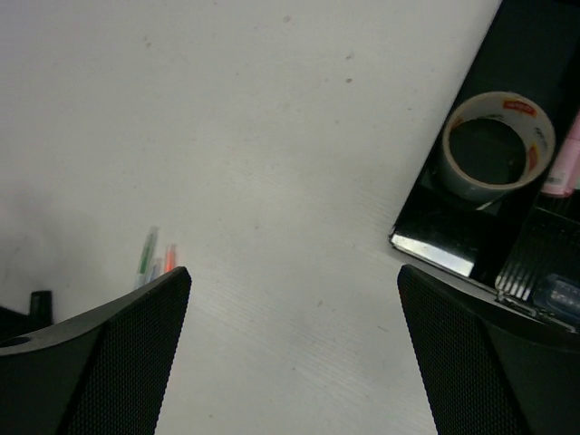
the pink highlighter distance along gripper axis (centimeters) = 13
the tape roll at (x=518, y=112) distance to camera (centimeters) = 30
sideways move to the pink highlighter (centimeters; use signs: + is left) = -22
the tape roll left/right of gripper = right
